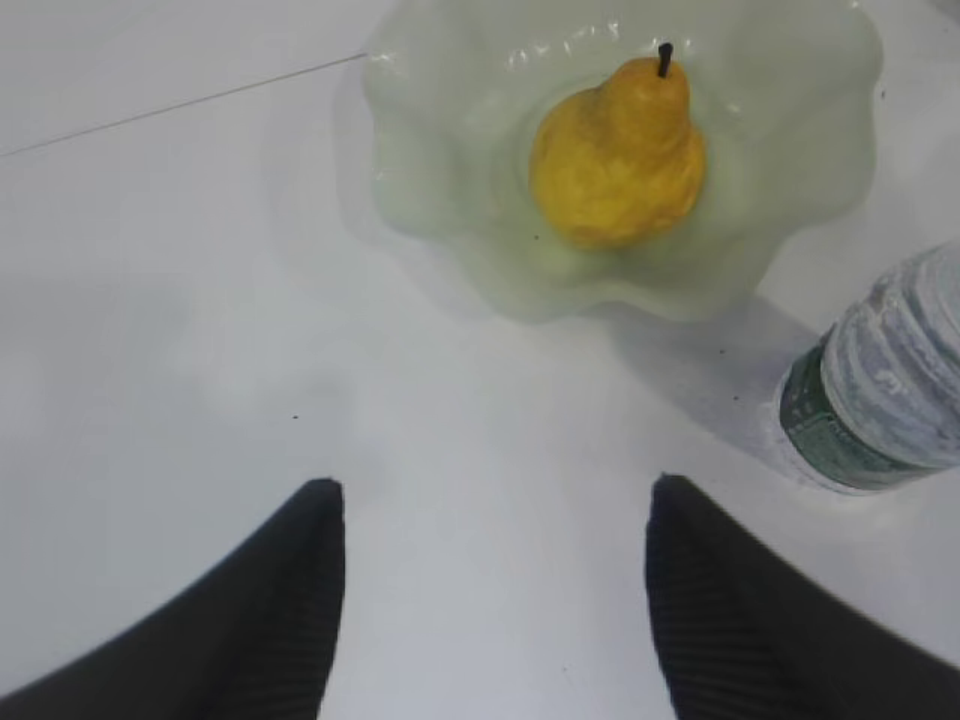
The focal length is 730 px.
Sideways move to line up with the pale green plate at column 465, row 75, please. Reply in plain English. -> 1.2 cm left, more or less.
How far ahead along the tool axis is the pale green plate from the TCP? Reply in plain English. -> About 28.6 cm.
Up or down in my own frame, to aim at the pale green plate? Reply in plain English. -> The gripper should go up.
